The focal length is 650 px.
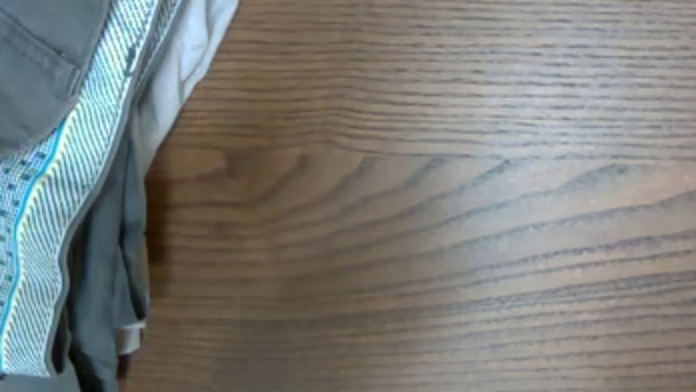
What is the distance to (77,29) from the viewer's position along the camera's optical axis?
0.222 meters

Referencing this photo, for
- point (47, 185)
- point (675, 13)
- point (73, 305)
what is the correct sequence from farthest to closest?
1. point (675, 13)
2. point (73, 305)
3. point (47, 185)

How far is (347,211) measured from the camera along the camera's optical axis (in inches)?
12.17

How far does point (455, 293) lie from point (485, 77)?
0.333 feet

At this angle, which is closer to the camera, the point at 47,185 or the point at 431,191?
the point at 47,185

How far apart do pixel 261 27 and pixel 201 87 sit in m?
0.040

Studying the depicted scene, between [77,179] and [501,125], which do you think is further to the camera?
[501,125]

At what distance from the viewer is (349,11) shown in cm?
30.3

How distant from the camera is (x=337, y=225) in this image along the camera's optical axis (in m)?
0.310

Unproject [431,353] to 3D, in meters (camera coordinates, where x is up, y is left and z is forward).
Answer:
(-0.075, -0.040, 0.311)

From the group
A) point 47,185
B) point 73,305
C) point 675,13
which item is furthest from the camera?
point 675,13

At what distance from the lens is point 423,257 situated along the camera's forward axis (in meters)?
0.308

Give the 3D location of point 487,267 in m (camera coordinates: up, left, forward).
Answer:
(-0.034, -0.065, 0.306)

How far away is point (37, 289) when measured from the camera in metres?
0.236

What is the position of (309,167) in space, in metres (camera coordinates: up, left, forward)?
(0.014, 0.019, 0.309)

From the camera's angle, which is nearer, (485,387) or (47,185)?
(47,185)

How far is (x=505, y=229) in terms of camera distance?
30.4cm

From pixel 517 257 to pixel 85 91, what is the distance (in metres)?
0.199

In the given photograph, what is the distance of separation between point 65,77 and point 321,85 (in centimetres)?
11.7

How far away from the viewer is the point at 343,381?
31.5 cm

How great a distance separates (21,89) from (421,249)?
181 millimetres

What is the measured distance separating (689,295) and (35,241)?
280 mm

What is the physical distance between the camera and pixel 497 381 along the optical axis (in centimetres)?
30.9
